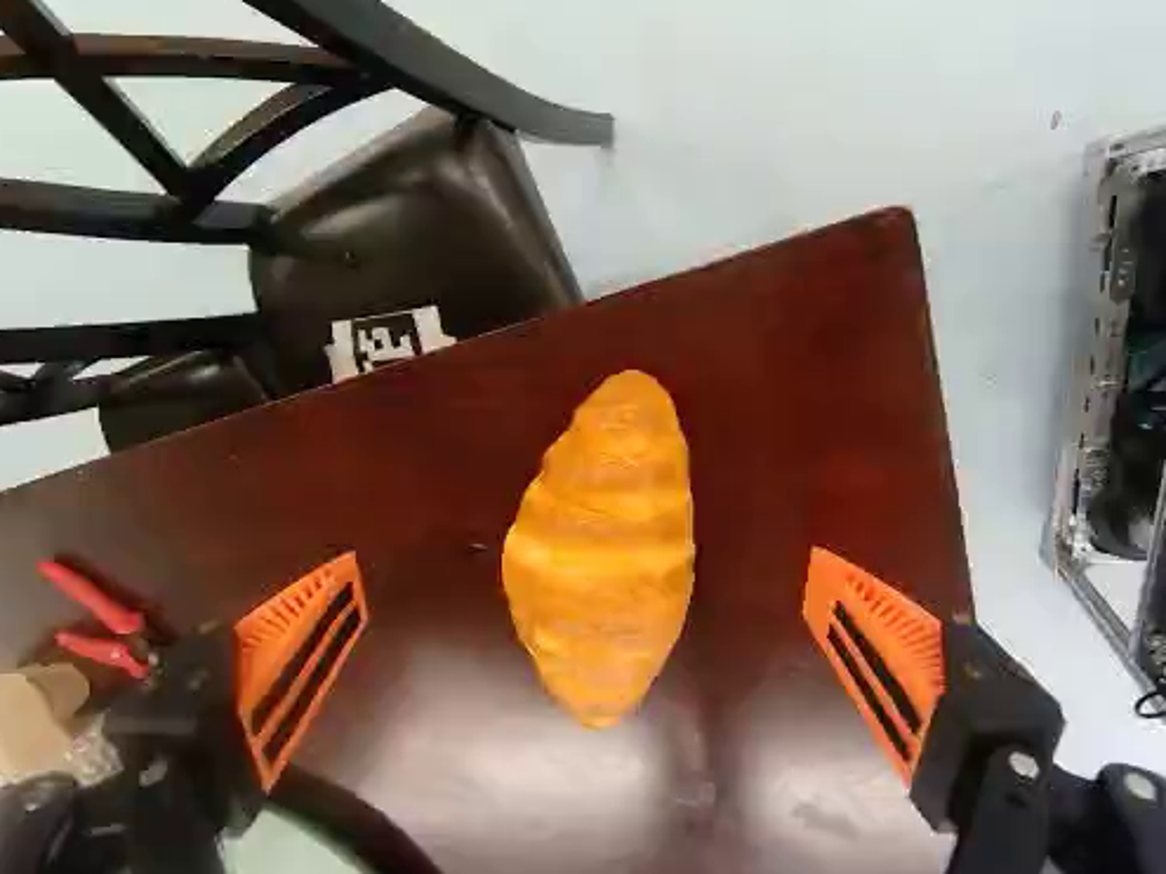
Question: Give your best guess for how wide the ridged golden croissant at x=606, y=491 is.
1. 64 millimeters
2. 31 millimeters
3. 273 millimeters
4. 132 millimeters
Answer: 1

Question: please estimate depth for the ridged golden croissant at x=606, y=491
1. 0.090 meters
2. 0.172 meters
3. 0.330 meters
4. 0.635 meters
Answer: 2

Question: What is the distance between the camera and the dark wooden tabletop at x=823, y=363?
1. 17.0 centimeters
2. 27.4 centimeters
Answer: 1

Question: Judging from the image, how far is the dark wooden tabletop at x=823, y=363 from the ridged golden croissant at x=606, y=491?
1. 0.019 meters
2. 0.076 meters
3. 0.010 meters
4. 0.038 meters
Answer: 2

